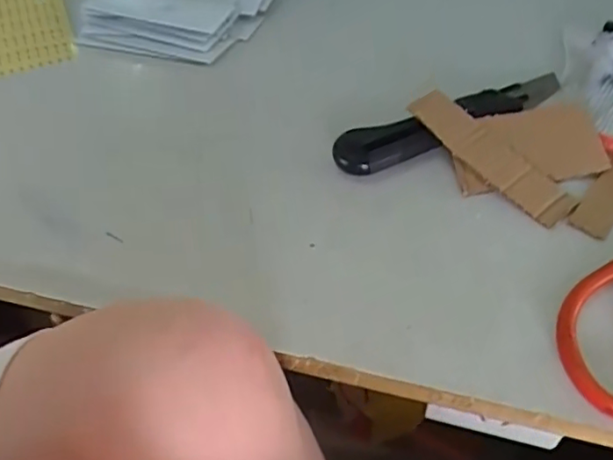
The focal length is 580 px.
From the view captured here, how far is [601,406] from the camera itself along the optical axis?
26.6 cm

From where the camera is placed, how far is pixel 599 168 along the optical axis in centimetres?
36.9

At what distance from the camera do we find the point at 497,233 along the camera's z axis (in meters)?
0.346

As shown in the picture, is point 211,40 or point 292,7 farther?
point 292,7

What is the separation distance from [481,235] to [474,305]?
0.162 feet

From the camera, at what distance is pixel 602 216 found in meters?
0.347

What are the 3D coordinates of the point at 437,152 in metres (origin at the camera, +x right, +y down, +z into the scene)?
(0.087, -0.051, 0.384)

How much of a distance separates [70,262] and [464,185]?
24.8cm

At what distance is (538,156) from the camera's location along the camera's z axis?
1.222ft

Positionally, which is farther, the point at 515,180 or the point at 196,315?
the point at 515,180

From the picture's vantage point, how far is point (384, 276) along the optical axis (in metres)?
0.346

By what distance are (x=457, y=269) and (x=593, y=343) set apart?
8.1 cm

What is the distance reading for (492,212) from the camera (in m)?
0.358

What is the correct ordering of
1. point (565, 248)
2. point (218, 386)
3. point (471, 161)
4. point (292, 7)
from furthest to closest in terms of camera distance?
point (292, 7) → point (471, 161) → point (565, 248) → point (218, 386)

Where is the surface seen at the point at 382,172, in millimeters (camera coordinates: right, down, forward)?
(49, -37, 377)

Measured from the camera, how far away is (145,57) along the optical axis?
1.768ft

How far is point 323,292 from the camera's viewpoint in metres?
0.337

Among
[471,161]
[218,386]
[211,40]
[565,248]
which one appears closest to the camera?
[218,386]

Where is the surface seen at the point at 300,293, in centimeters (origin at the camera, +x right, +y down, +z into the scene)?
(-0.3, 3.7, 33.4)

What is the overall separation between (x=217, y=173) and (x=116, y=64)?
20.5cm

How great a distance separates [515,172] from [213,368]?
0.234 metres

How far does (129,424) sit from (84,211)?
1.819 ft
